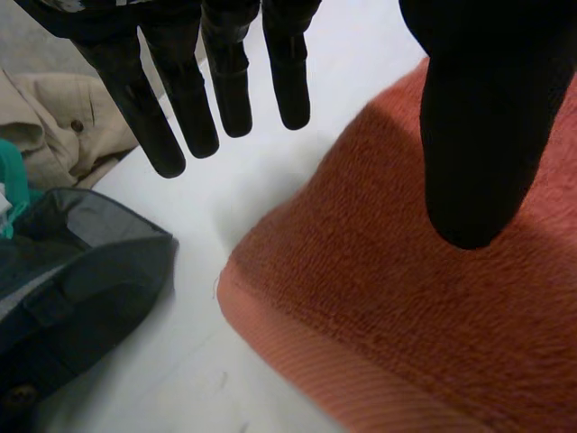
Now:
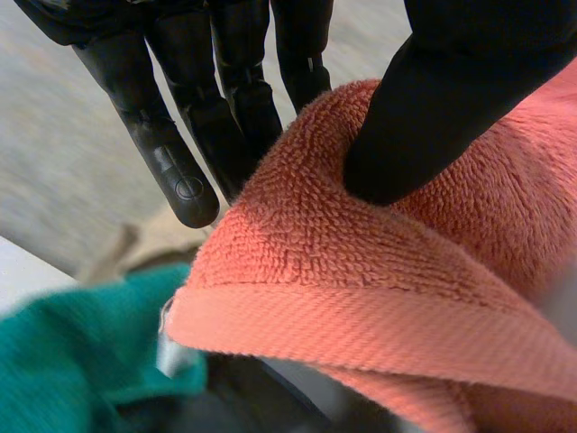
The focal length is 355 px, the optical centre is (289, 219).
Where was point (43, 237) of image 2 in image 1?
out of view
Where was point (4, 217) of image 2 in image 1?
out of view
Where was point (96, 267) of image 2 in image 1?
out of view
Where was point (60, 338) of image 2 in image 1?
out of view
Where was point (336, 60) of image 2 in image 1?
out of view
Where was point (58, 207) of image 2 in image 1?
out of view
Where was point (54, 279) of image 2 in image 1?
out of view
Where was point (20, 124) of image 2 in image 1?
out of view
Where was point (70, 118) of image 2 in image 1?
out of view
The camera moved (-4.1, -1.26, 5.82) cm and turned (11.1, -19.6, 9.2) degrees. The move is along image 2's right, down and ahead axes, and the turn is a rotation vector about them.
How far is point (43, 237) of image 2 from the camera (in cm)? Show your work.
Match in image 1: out of view, so can't triangulate
Depth ≈ 58.2 cm
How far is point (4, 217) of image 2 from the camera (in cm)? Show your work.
Match in image 1: out of view, so can't triangulate
Depth ≈ 56.5 cm
